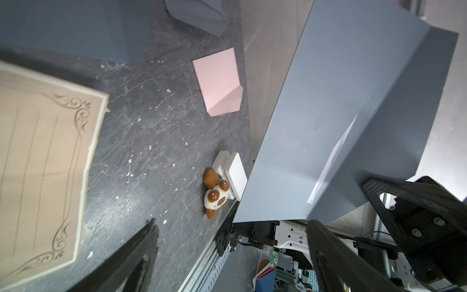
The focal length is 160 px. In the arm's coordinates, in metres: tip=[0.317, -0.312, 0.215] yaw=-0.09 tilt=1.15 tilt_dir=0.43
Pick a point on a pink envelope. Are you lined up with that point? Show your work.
Pink envelope: pixel (216, 70)
Going straight down, the gripper lands at: (76, 187)
Error right in the picture ≈ 0.282 m
Error up in the picture ≈ 0.222 m
Picture right, in the arm's axes = (cos(yaw), sin(yaw)) = (cos(-0.09), sin(-0.09)) = (0.996, -0.090)
Picture up, in the arm's axes = (-sin(yaw), cos(yaw)) = (0.090, 0.996)
Move = error right × picture right + error up × picture up = 0.282 × (0.996, -0.090) + 0.222 × (0.090, 0.996) = (0.301, 0.196) m
Target = tip + move = (0.317, -0.312) + (0.301, 0.196) = (0.618, -0.116) m
Distance to move = √(0.301² + 0.196²) = 0.359 m
Lined up (within 0.02 m)? 0.359 ≥ 0.02, so no
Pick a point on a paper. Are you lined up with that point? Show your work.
Paper: pixel (52, 111)
Going straight down, the gripper lands at: (76, 187)
Error right in the picture ≈ -0.022 m
Error up in the picture ≈ 0.077 m
Picture right, in the arm's axes = (cos(yaw), sin(yaw)) = (cos(-0.09), sin(-0.09)) = (0.996, -0.090)
Picture up, in the arm's axes = (-sin(yaw), cos(yaw)) = (0.090, 0.996)
Move = error right × picture right + error up × picture up = -0.022 × (0.996, -0.090) + 0.077 × (0.090, 0.996) = (-0.015, 0.079) m
Target = tip + move = (0.317, -0.312) + (-0.015, 0.079) = (0.302, -0.233) m
Distance to move = √((-0.015)² + 0.079²) = 0.080 m
Lined up (within 0.02 m)? 0.080 ≥ 0.02, so no
